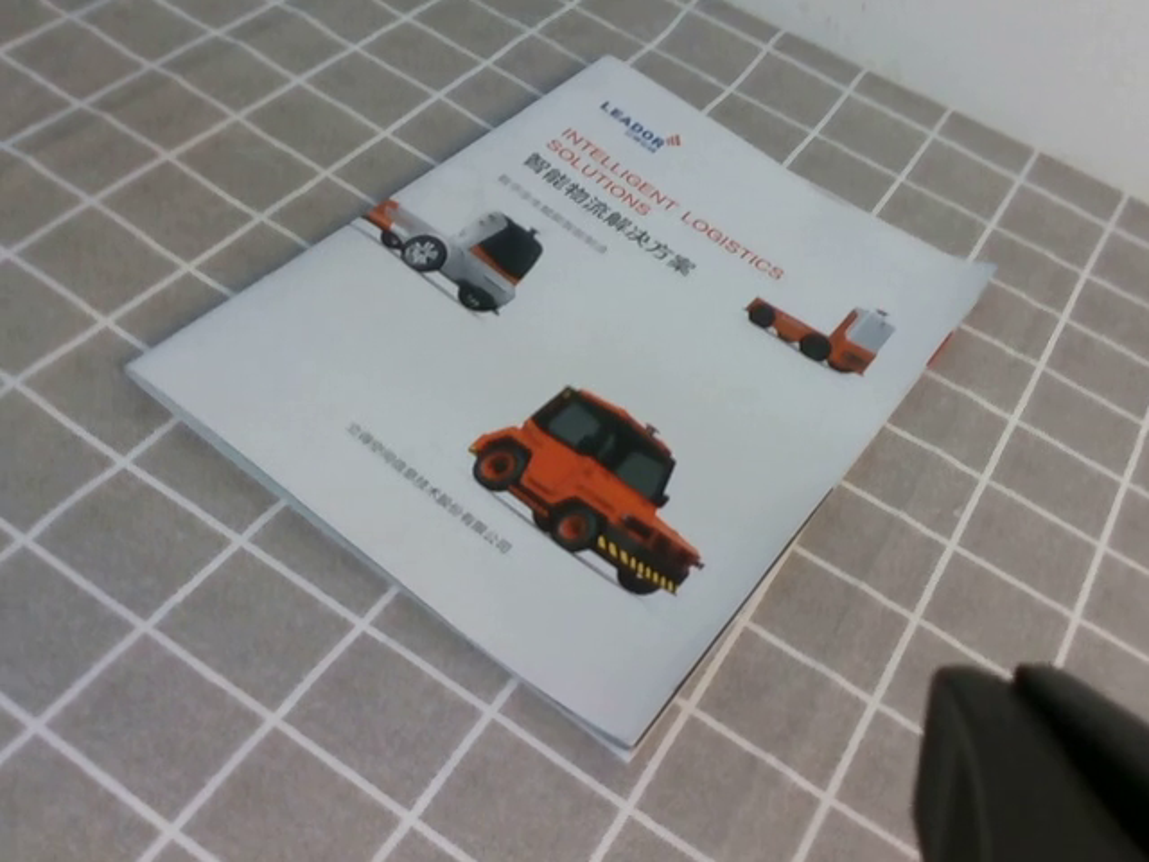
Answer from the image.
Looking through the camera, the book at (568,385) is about 41.8 cm away.
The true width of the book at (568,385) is 21.5 cm.
